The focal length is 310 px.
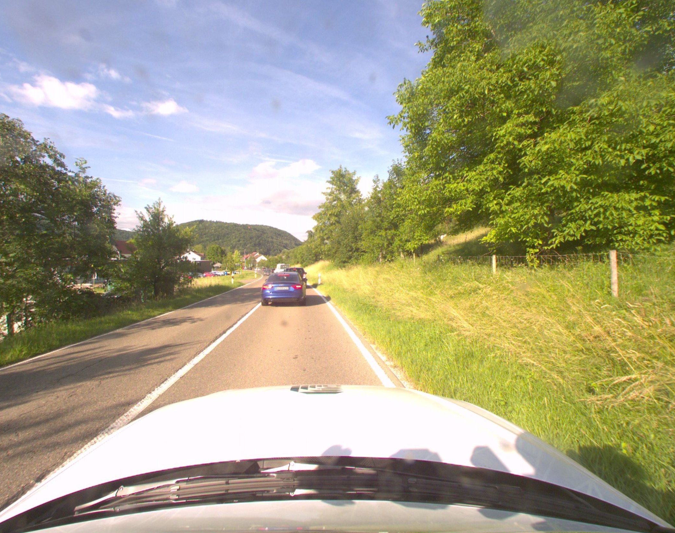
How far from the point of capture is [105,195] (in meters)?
11.6

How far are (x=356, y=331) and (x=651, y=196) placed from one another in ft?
31.3

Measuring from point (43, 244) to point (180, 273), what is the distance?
7.19 m

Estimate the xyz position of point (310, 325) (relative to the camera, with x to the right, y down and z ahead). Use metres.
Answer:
(-0.74, 1.55, 8.20)

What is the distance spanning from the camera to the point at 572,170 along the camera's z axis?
7179 millimetres

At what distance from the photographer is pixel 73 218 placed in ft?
30.3

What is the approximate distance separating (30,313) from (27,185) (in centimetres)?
377

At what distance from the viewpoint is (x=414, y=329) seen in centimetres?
710

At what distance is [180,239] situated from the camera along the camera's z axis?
16113mm

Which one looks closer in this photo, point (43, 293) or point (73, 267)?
point (43, 293)

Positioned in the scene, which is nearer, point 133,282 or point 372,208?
point 133,282

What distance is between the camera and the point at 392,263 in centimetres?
2238

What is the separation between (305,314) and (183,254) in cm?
1124

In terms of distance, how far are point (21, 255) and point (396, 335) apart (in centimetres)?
1015

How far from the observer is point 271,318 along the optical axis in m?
9.32

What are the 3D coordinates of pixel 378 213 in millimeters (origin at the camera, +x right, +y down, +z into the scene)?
(3119, -4057, 24745)

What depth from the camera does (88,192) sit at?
9515 millimetres

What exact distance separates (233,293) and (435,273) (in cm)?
1169

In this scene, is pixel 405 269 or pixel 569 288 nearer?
pixel 569 288

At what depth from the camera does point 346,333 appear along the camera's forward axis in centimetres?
746

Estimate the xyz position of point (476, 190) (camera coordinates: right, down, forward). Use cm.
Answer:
(459, -248, 1083)

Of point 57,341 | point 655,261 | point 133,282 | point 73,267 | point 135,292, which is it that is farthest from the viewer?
point 135,292

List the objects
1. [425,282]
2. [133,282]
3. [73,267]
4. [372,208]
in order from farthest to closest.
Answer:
[372,208] > [133,282] > [425,282] > [73,267]
